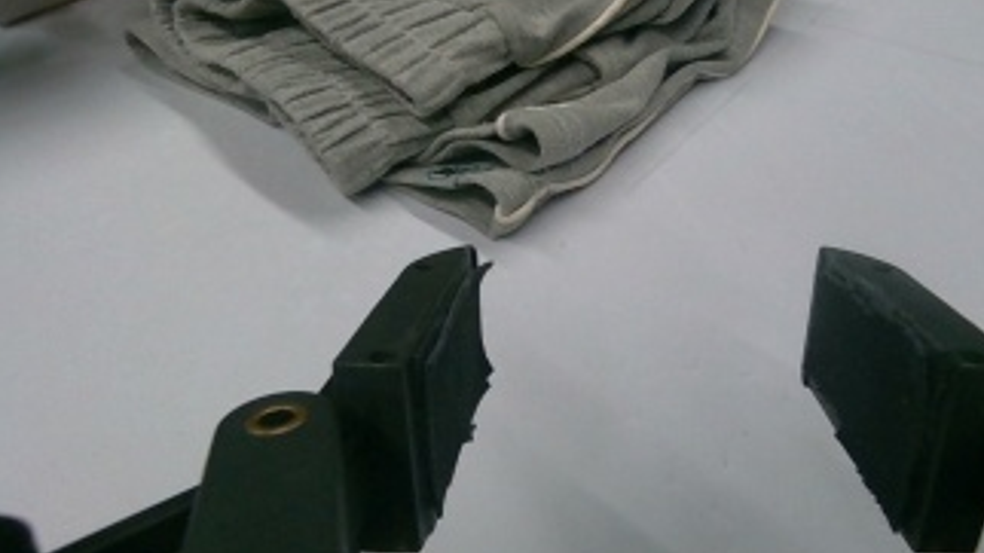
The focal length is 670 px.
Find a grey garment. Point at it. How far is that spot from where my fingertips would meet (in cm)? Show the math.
Where the fingertips would meet: pixel (644, 316), depth: about 11.2 cm
Grey garment: pixel (469, 50), depth: about 20.8 cm
Ahead = object depth - fingertip depth = 20.8 - 11.2 = 9.6 cm
Right of the fingertips: about -4.7 cm
Down from the fingertips: about -7.8 cm
Total distance = sqrt(ahead^2 + right^2 + down^2) = sqrt(9.6^2 + (-4.7)^2 + (-7.8)^2) = 13.2 cm
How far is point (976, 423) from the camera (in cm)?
7.3
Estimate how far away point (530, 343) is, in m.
0.174
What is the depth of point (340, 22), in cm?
21.9
